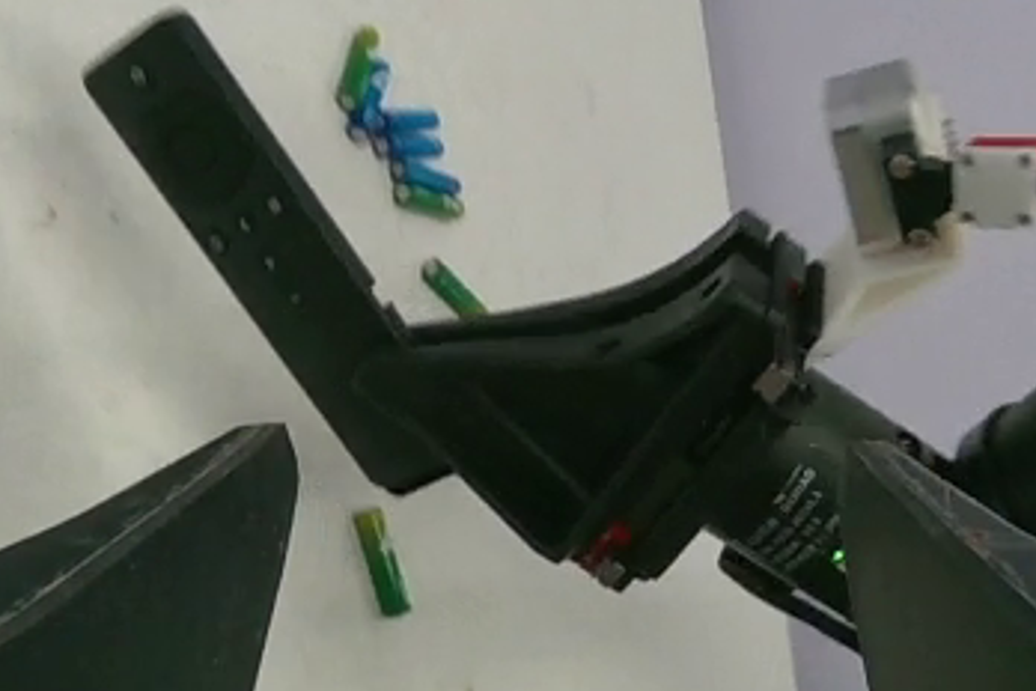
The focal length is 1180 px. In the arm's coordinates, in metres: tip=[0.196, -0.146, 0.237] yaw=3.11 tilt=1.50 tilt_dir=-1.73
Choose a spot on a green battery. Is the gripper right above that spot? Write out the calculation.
Green battery: pixel (373, 528)
Going straight down, the gripper lands: left of the picture
Offset right in the picture ≈ 0.213 m
Offset up in the picture ≈ 0.103 m
Picture right, in the arm's axes = (cos(yaw), sin(yaw)) = (cos(3.11), sin(3.11)) = (-1.000, 0.032)
Picture up, in the arm's axes = (-sin(yaw), cos(yaw)) = (-0.032, -1.000)
Move = offset right × picture right + offset up × picture up = 0.213 × (-1.000, 0.032) + 0.103 × (-0.032, -1.000) = (-0.216, -0.096) m
Target = tip + move = (0.196, -0.146) + (-0.216, -0.096) = (-0.020, -0.242) m
Length of the move = √((-0.216)² + (-0.096)²) = 0.236 m
Lined up (within 0.02 m)? 0.236 ≥ 0.02, so no
